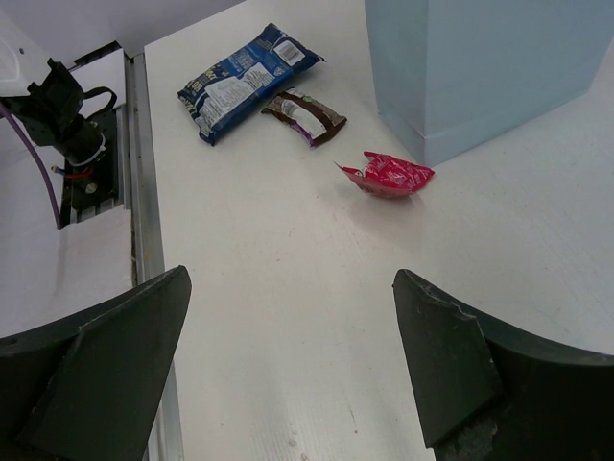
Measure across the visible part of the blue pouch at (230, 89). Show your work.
Actual size ≈ 18.8 cm
Endpoints: (193, 119), (295, 40)
Apparent size = sqrt((295 - 193)^2 + (119 - 40)^2) = 129 px
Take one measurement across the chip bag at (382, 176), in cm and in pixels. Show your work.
Actual size ≈ 4.6 cm
Endpoints: (377, 195), (390, 155)
Apparent size = sqrt((390 - 377)^2 + (195 - 155)^2) = 42 px
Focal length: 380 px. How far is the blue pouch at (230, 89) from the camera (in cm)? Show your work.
Distance = focal length * actual size / apparent size = 380 * 18.8 / 129 = 55.4 cm
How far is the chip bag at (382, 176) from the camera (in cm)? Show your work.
Distance = focal length * actual size / apparent size = 380 * 4.6 / 42 = 41.6 cm
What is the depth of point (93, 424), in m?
0.083
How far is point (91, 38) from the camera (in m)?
0.745
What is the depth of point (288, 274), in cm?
40.0
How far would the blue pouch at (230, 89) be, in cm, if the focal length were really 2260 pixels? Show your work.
Distance = focal length * actual size / apparent size = 2260 * 18.8 / 129 = 329.4 cm
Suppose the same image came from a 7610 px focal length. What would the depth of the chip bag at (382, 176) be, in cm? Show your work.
Distance = focal length * actual size / apparent size = 7610 * 4.6 / 42 = 833.5 cm
